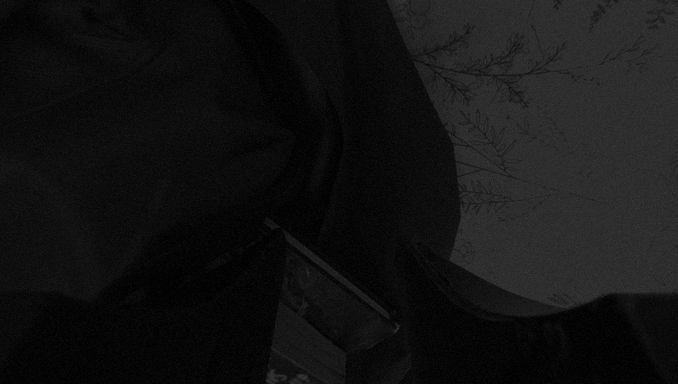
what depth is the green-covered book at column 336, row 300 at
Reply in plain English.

Judging by eye, the green-covered book at column 336, row 300 is 17 centimeters from the camera.

